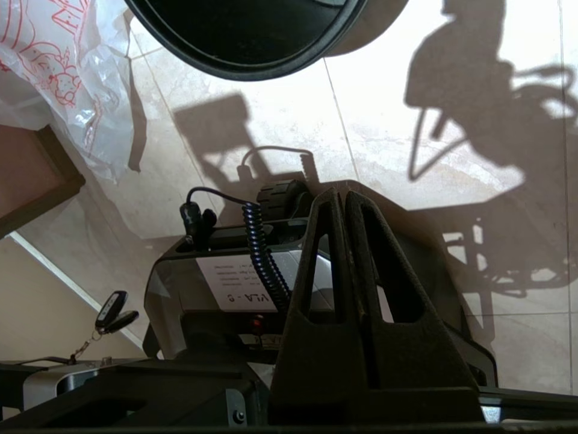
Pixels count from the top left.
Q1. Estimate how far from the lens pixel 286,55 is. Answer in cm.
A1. about 33 cm

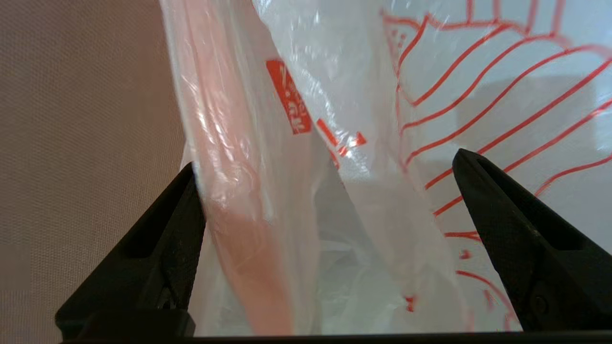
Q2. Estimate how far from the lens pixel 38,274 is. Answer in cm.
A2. about 17 cm

